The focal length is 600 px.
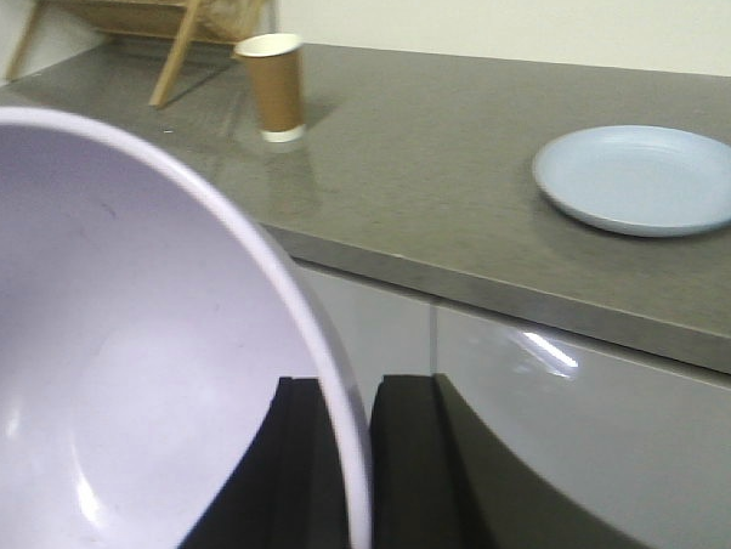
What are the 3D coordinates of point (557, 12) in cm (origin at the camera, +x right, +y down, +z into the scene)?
(31.5, -42.9, 98.1)

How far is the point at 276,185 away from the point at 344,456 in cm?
70.6

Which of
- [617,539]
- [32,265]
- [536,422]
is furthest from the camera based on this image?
[536,422]

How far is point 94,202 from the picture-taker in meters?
0.136

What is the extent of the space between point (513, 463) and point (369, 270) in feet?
1.887

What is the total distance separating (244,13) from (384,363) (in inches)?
31.87

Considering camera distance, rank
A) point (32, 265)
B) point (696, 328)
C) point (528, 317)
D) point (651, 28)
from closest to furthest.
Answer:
point (32, 265)
point (696, 328)
point (528, 317)
point (651, 28)

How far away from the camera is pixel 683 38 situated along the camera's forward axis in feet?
2.996

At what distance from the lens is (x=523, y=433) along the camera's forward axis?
2.283 ft

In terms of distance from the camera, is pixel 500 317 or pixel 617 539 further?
pixel 500 317

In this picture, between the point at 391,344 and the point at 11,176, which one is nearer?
the point at 11,176

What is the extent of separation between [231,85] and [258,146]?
276 millimetres

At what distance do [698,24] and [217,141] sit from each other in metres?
0.735

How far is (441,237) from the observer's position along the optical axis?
0.646 m

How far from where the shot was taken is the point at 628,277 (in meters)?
0.565

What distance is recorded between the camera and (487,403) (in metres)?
0.699

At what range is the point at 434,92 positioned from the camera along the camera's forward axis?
0.970 metres

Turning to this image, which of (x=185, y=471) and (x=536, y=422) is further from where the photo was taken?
(x=536, y=422)

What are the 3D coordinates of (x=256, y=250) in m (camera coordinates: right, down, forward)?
(-0.018, -0.004, 0.101)

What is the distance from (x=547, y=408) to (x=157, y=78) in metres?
0.925

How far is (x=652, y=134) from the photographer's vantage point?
2.331 ft

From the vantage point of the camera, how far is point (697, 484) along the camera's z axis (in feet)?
2.009

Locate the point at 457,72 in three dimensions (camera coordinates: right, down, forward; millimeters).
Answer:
(158, -349, 1030)
